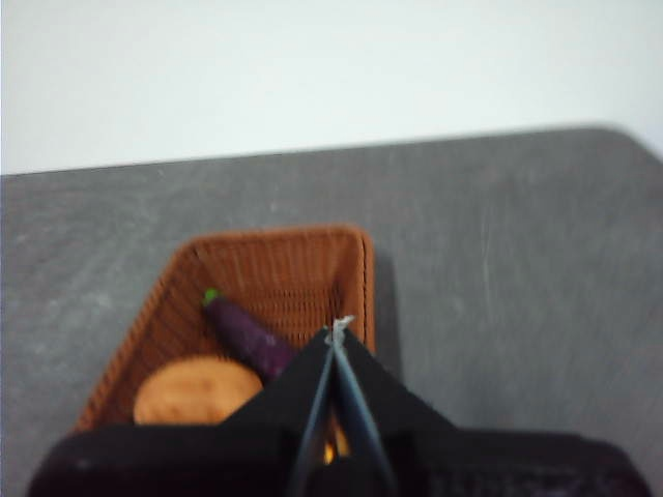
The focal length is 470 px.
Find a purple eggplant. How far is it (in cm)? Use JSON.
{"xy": [265, 352], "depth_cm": 35.2}
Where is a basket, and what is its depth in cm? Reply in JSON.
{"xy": [297, 279], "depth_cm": 48.1}
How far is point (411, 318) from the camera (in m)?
0.441
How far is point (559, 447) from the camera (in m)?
0.056
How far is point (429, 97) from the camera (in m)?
0.724
